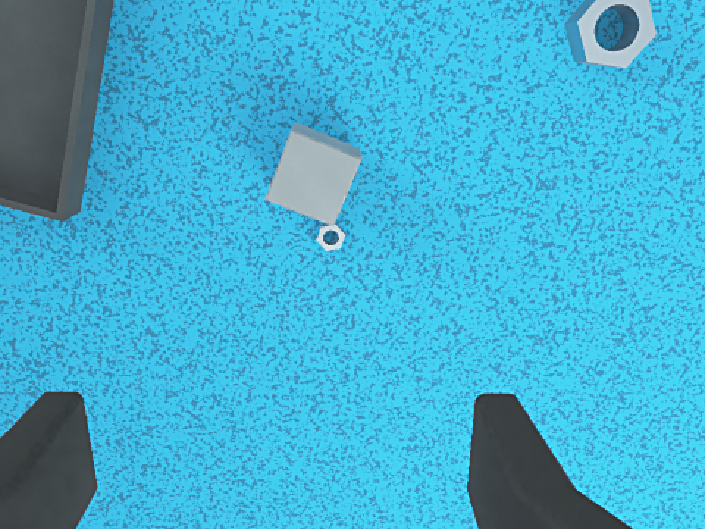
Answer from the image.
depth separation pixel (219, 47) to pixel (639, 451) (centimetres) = 9.7
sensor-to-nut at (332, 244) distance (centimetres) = 39.0
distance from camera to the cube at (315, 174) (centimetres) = 34.0
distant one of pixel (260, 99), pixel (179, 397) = pixel (179, 397)
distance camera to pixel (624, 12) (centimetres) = 34.9
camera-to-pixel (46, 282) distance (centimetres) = 40.0
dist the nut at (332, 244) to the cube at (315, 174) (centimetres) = 6.3
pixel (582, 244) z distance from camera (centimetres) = 40.2
